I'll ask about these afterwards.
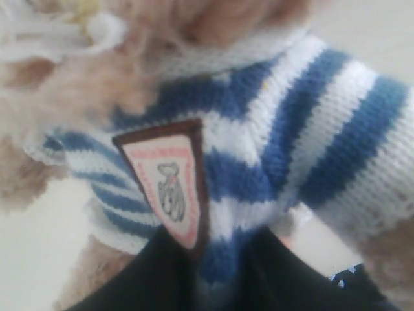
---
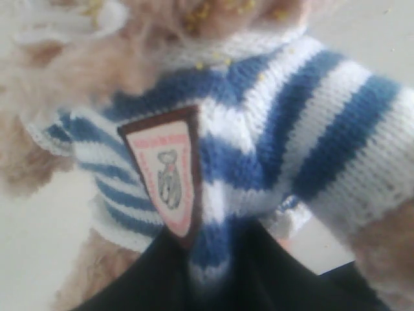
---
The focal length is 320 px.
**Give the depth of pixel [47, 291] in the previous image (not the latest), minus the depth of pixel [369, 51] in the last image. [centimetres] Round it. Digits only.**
11

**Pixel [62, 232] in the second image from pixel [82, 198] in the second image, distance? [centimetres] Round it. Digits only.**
4

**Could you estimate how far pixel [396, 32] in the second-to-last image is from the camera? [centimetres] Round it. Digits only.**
22

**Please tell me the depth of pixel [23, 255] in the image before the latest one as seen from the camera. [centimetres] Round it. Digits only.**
32

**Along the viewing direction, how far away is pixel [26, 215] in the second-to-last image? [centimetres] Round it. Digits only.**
29

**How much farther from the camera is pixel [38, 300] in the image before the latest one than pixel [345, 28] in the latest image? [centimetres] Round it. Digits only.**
12

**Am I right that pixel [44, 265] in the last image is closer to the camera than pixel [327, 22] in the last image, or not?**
nope

